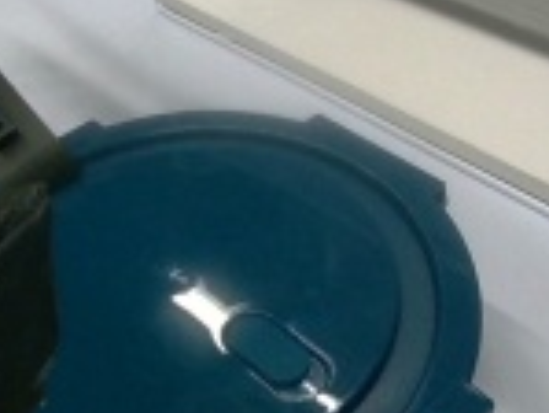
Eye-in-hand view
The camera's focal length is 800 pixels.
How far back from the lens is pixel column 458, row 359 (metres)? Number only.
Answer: 0.182
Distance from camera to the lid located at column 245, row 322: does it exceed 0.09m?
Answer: Yes.
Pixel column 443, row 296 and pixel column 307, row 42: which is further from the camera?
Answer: pixel column 307, row 42
